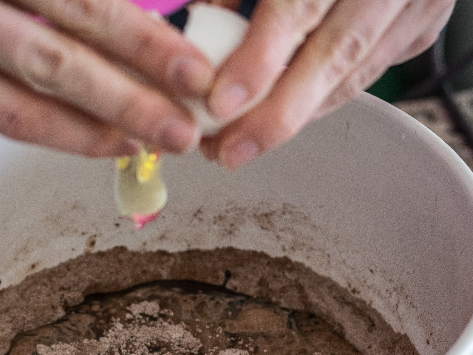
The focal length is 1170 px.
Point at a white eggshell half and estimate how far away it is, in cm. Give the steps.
Position in the image: (215, 49)
Opposite edges: (213, 5), (214, 134)
Size in the image = sqrt((214 - 213)^2 + (134 - 5)^2) = 129 px
Physical size: about 3.9 cm
Depth = focal length * physical size / size in the image = 1170 * 3.9 / 129 = 35.4 cm
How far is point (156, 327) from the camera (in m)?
0.496
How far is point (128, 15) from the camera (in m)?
0.320
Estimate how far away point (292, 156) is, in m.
0.497
